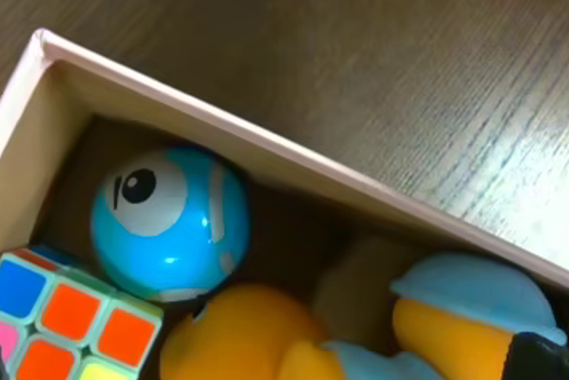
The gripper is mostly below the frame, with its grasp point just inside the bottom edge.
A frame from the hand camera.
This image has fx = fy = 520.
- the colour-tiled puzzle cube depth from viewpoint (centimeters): 16.8
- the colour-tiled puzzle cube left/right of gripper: left
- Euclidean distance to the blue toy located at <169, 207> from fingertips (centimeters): 8.8
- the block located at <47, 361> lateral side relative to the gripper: left
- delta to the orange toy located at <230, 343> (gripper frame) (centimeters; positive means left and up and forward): [1.0, -5.7, 6.4]
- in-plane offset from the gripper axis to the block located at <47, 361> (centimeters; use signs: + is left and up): [6.8, -5.4]
